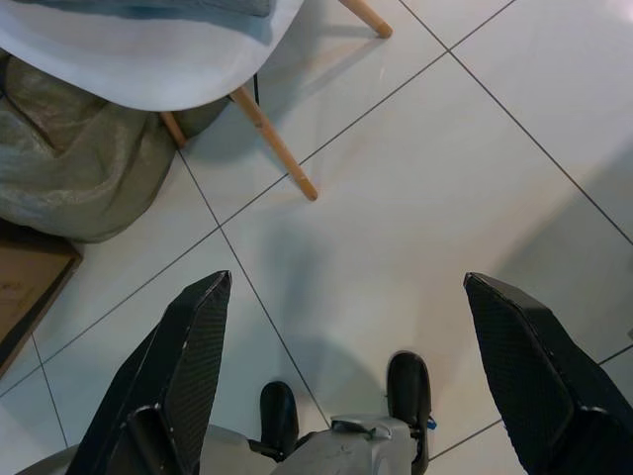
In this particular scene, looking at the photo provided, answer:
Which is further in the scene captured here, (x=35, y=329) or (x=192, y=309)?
(x=35, y=329)

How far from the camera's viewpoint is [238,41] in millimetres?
440

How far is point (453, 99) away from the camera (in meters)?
0.762

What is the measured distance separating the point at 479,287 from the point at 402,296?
2.037 feet

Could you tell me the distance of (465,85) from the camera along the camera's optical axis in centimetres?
76.1

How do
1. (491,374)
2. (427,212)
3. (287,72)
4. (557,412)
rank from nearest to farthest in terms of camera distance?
(557,412) < (491,374) < (427,212) < (287,72)

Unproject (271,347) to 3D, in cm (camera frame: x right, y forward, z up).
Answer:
(-8.4, 77.0, -22.0)

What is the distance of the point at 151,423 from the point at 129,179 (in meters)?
0.828

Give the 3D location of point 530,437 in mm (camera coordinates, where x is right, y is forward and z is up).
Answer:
(43, 80, -41)

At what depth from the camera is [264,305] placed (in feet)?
2.611

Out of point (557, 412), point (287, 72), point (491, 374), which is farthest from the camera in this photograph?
point (287, 72)

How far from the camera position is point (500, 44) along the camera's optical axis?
2.492ft

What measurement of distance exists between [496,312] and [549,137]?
2.392 ft

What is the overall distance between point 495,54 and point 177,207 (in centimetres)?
73.1

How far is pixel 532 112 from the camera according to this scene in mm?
714

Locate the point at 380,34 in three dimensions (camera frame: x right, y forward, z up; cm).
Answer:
(13.6, 83.4, 41.6)

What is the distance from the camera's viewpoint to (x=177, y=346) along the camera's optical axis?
0.078 metres

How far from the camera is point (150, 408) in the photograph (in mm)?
67

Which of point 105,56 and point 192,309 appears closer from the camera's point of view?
point 192,309

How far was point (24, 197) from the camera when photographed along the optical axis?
717 millimetres

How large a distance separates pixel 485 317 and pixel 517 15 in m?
0.864

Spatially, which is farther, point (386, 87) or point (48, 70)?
point (386, 87)

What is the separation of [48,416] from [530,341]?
1135mm
